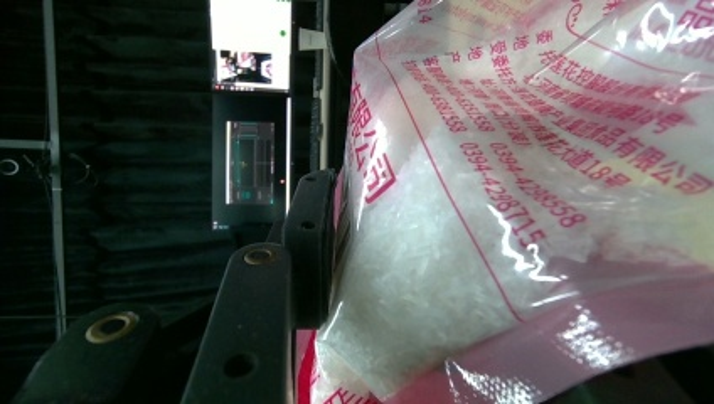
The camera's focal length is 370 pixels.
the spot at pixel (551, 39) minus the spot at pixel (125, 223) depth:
-1921 mm.
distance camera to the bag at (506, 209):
67 mm.
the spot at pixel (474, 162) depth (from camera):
74 mm.
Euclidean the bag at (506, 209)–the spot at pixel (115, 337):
70 mm.
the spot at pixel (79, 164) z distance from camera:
1973 mm.
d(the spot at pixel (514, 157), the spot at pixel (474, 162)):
8 mm.
